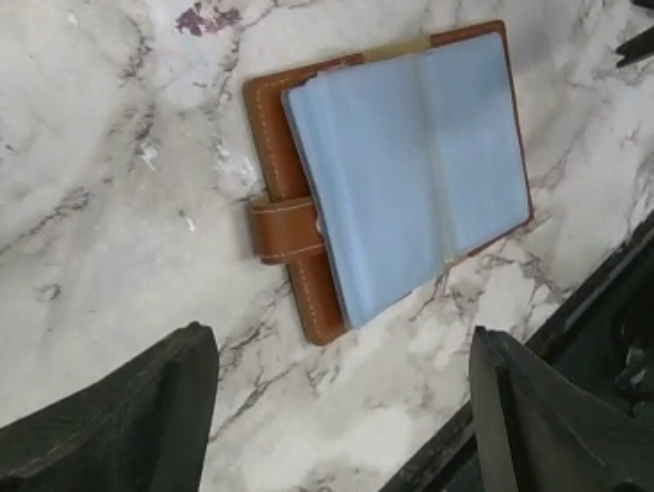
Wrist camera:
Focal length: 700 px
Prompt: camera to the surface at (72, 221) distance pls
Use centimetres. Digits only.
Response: 21.2

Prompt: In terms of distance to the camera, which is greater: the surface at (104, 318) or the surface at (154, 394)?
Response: surface at (104, 318)

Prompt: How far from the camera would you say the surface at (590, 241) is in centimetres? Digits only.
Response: 42.3

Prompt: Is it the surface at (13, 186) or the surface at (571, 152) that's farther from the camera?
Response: surface at (571, 152)

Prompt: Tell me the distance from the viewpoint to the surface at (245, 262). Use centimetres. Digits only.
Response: 25.4

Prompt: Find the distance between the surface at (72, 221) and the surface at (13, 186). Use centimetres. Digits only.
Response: 1.9

